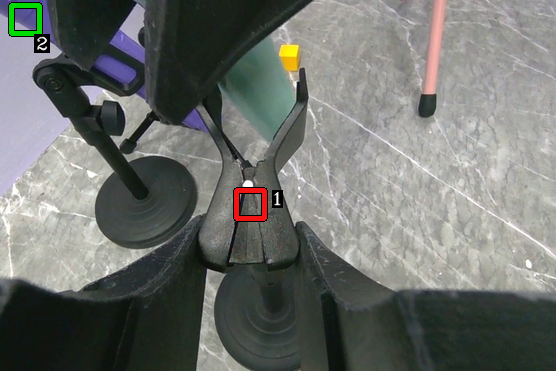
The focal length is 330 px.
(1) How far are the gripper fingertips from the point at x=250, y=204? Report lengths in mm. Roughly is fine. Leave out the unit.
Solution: 30
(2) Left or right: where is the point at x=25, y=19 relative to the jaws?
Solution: left
